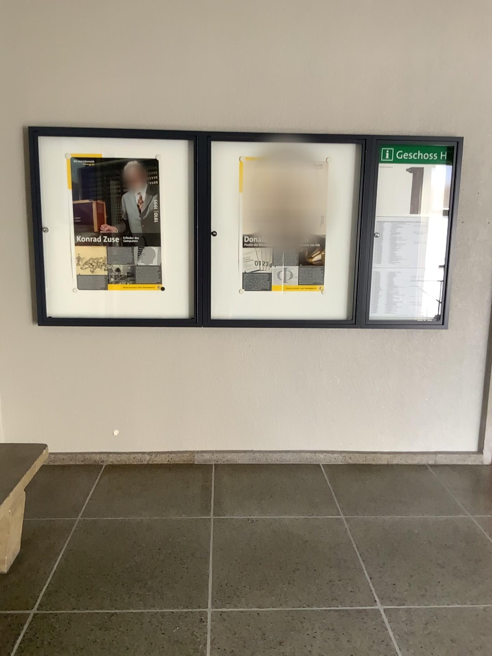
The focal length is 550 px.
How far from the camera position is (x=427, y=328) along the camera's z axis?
3.40 metres

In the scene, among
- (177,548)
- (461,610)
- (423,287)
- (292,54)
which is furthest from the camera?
(423,287)

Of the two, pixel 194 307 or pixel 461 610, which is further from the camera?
pixel 194 307

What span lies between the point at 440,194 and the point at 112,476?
2557 mm

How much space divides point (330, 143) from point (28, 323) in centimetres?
207

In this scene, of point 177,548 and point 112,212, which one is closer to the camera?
point 177,548

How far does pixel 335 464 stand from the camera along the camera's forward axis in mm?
3457

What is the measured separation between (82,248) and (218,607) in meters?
2.07

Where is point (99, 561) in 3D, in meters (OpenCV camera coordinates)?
(-0.65, 1.04, 2.42)

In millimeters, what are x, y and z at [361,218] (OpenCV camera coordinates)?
(680, -644, 3256)

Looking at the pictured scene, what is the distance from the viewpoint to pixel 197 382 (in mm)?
3391

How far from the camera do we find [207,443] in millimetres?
3465

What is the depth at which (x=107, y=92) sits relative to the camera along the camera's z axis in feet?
10.1

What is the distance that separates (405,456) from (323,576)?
139 cm

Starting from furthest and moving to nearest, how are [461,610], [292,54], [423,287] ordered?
[423,287], [292,54], [461,610]

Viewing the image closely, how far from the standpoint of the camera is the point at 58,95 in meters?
3.06

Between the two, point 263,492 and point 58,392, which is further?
point 58,392

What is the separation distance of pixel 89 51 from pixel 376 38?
5.25 ft

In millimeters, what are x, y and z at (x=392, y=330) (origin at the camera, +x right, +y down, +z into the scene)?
(899, 28, 3393)

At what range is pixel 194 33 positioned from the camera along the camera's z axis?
3029 millimetres

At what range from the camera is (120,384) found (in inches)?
133

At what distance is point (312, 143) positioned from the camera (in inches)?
125

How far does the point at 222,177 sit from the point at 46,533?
211cm
